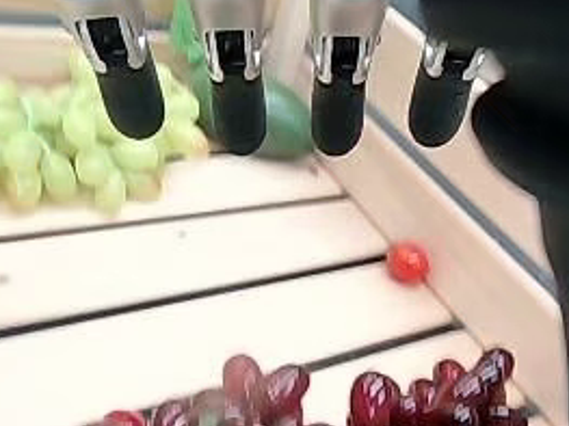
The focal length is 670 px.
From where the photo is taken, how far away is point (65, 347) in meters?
0.33

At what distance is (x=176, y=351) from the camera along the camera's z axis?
341 mm

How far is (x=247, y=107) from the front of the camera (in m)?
0.19

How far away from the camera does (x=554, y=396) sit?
33.7 cm

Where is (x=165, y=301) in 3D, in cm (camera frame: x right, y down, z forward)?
(-6.4, 4.8, 36.8)

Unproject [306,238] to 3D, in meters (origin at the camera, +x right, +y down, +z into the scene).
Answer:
(0.014, 0.017, 0.435)

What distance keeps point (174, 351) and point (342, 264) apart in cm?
13.2

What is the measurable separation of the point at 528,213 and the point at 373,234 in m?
0.11

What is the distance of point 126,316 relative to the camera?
1.157 ft

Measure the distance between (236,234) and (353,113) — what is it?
0.24 metres

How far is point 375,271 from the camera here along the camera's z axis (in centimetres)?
42.6

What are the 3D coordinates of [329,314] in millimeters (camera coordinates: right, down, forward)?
(26, 59, 387)

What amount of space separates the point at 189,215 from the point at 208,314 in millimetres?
82

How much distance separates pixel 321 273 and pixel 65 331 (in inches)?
6.03

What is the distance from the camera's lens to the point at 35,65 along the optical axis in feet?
1.51

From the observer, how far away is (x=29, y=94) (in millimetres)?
449

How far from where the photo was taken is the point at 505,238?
0.38m
